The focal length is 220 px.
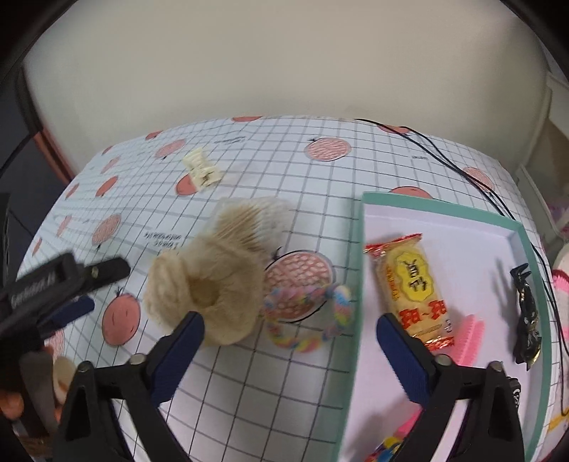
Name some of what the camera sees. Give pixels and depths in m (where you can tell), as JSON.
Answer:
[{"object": "pink comb", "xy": [469, 337]}, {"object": "yellow snack packet", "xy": [412, 288], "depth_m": 0.142}]

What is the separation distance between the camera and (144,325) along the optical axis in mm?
177

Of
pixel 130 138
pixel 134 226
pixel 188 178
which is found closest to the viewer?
pixel 134 226

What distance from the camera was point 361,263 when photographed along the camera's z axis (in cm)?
16.5

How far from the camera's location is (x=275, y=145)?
1.035ft

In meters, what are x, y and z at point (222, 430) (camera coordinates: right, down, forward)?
(-0.052, 0.141, 0.122)

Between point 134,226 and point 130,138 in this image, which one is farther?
point 130,138

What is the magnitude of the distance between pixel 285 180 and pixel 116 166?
48.7 centimetres

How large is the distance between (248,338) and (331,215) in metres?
0.147

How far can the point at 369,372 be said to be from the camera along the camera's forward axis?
0.137 metres

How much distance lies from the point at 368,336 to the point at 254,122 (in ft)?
1.362

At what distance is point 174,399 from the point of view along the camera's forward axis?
0.449 feet

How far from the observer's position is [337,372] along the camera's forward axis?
0.143 meters

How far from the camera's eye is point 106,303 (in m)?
0.194

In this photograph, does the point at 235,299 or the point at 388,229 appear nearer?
the point at 235,299

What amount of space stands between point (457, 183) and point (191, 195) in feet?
1.258

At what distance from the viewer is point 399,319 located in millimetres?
137

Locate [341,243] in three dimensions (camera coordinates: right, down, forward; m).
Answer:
(0.051, -0.007, 0.205)
